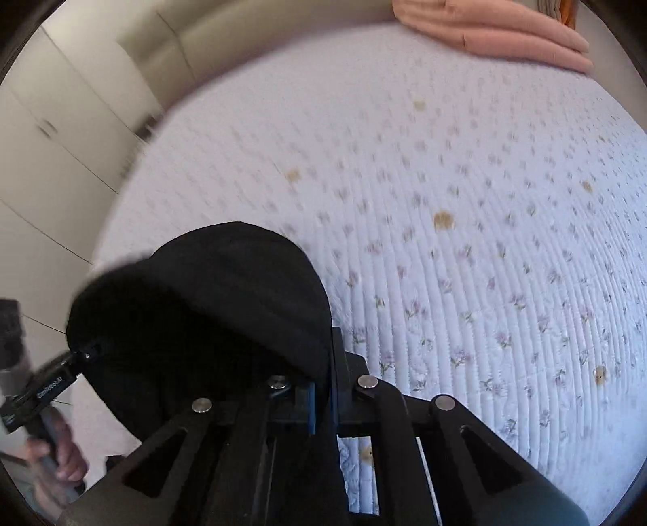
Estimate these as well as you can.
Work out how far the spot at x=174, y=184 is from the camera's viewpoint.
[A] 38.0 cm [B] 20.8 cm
A
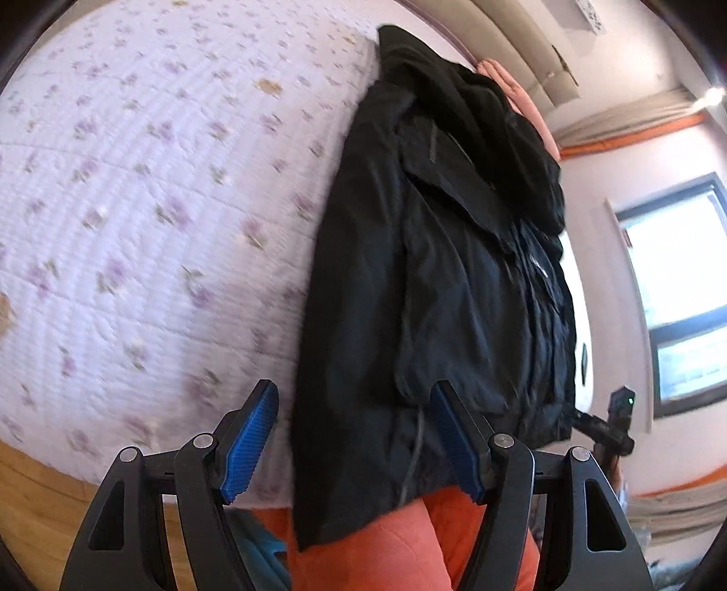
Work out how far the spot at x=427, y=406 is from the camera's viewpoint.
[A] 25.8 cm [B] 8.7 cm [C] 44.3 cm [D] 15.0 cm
D
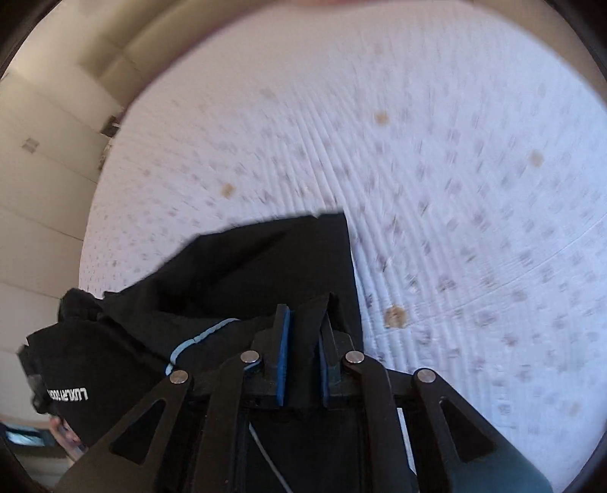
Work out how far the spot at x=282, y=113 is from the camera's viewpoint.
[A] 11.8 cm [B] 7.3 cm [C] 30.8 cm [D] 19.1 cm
C
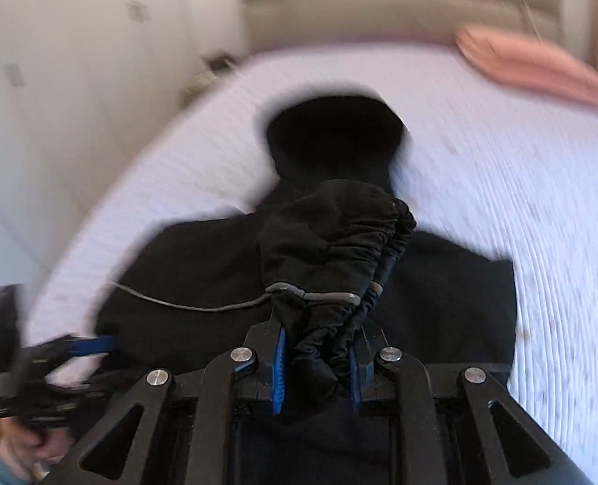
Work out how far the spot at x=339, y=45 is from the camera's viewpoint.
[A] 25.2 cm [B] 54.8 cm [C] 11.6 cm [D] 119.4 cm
D
